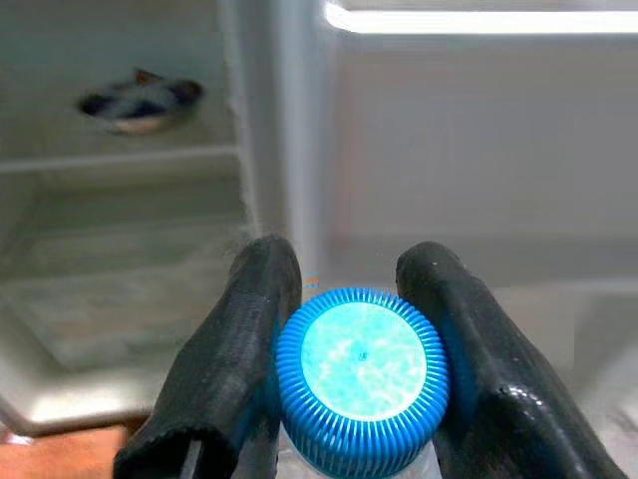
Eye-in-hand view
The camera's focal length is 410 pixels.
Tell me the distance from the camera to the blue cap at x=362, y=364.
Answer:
68 millimeters.
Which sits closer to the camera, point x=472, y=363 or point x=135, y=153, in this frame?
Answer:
Point x=472, y=363.
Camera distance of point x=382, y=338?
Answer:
72 millimeters.
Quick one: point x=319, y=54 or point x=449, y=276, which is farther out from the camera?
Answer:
Point x=319, y=54.
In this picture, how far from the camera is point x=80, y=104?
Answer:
505 millimeters.
